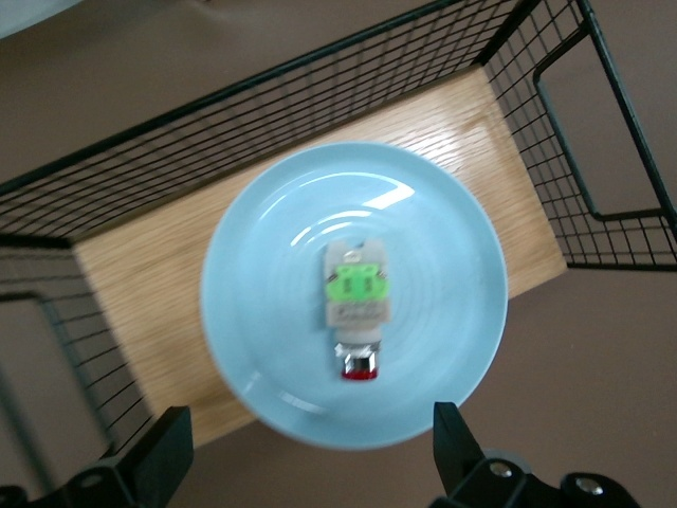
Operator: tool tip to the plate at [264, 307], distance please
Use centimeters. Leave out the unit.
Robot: 11
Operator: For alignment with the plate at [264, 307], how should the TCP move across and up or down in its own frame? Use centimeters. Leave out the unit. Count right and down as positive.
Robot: (-4, -2)
